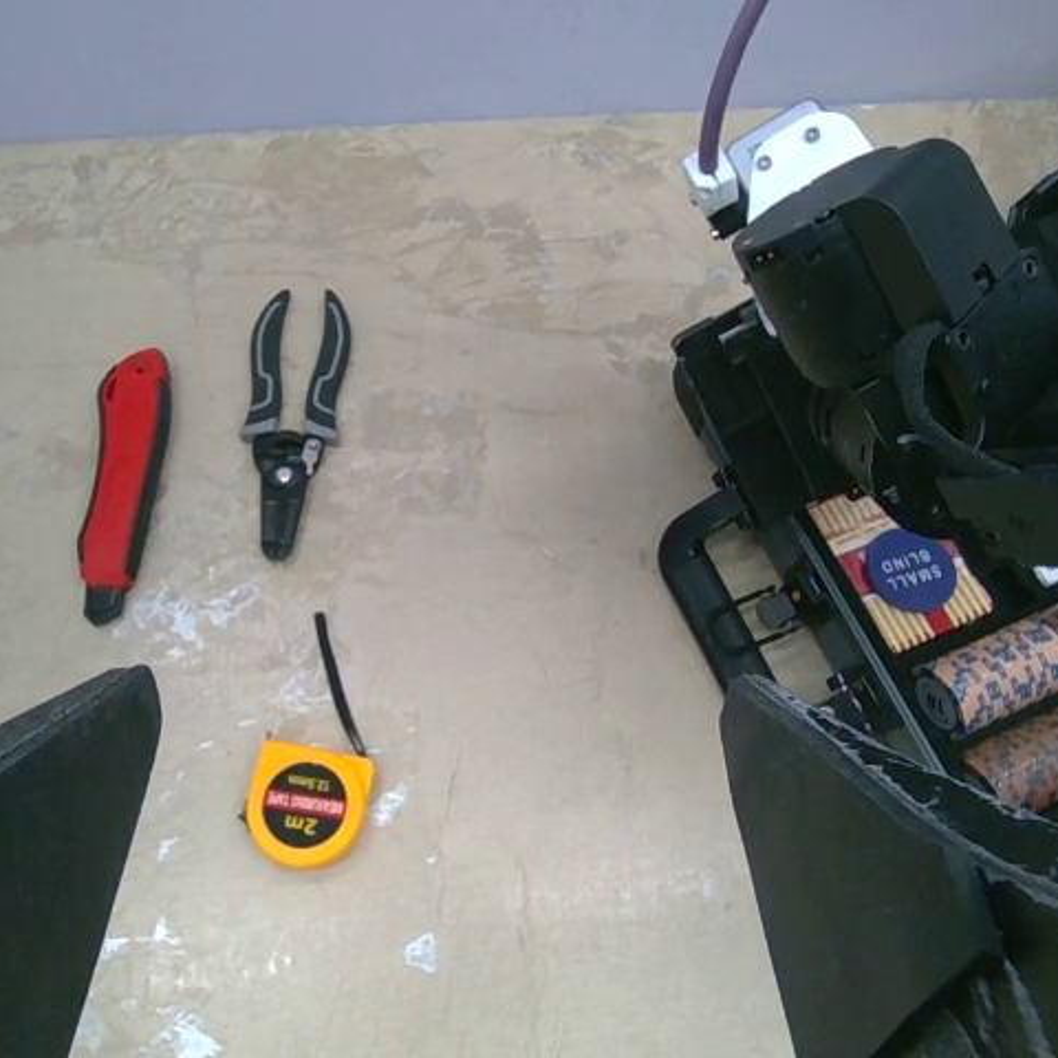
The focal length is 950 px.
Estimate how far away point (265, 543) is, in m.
0.520
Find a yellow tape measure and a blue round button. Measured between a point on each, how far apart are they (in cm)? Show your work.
Yellow tape measure: pixel (307, 799), depth: about 45.5 cm
Blue round button: pixel (904, 560), depth: about 50.3 cm
Gap in the image plane: about 32.8 cm
Depth gap = 50.3 - 45.5 = 4.8 cm
Straight-line distance = sqrt(gap in the image plane^2 + depth gap^2) = sqrt(32.8^2 + 4.8^2) = 33.1 cm
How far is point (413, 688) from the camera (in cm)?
49.9
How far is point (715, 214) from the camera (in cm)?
37.4
